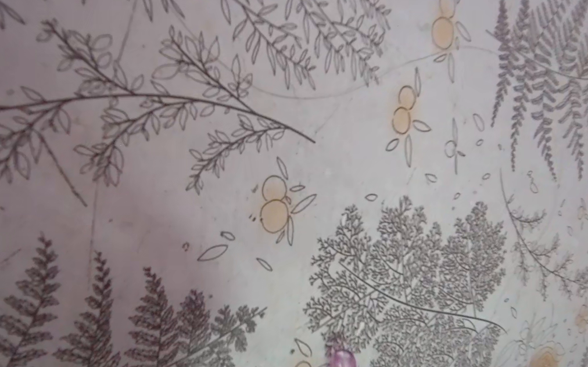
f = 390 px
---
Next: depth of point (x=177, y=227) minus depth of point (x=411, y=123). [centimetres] Approx. -5 cm
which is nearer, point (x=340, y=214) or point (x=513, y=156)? Point (x=340, y=214)
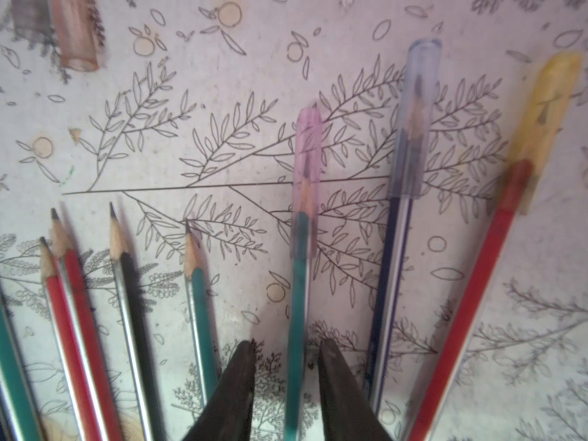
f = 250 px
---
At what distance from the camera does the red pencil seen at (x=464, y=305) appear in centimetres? Approx. 9 cm
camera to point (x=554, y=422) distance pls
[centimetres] Approx. 10 cm
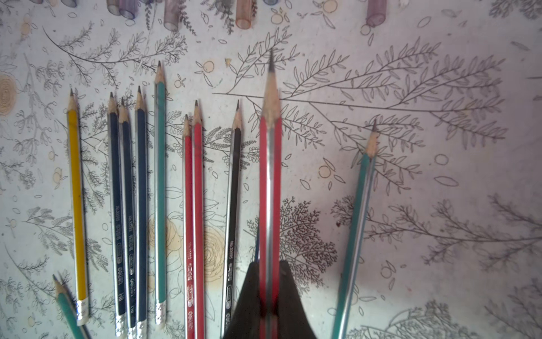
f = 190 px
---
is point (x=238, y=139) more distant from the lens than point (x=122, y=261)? Nope
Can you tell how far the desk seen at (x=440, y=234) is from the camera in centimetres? Approx. 11 cm
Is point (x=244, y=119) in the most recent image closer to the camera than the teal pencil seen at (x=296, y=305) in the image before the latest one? Nope
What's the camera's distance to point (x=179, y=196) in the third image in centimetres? Approx. 14 cm
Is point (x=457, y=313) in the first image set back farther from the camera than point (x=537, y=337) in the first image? Nope
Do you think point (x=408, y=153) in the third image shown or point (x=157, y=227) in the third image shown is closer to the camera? Point (x=408, y=153) in the third image shown
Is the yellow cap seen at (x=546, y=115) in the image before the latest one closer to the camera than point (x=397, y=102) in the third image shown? Yep
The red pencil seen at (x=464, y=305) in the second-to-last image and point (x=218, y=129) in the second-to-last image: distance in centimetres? Approx. 11 cm
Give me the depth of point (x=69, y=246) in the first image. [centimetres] Approx. 8 cm
